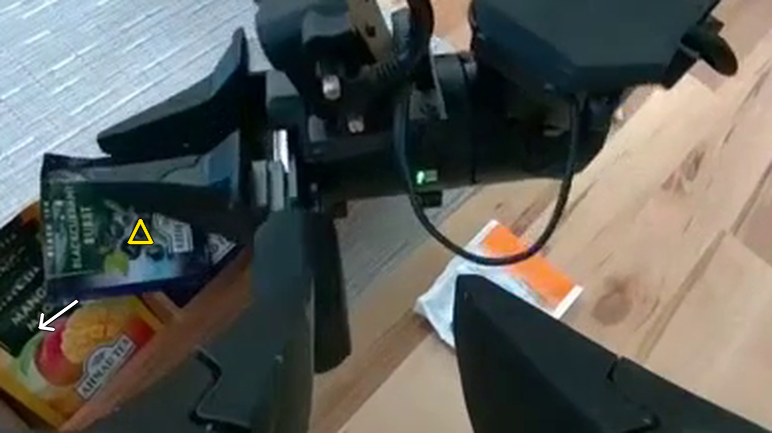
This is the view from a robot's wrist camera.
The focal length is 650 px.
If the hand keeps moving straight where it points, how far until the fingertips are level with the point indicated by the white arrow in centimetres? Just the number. 14.4
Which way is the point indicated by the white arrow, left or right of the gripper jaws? left
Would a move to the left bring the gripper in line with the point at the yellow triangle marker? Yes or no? Yes.
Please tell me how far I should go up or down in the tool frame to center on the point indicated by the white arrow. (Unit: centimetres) down by 9.3
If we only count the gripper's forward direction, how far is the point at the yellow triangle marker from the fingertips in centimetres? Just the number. 17.5
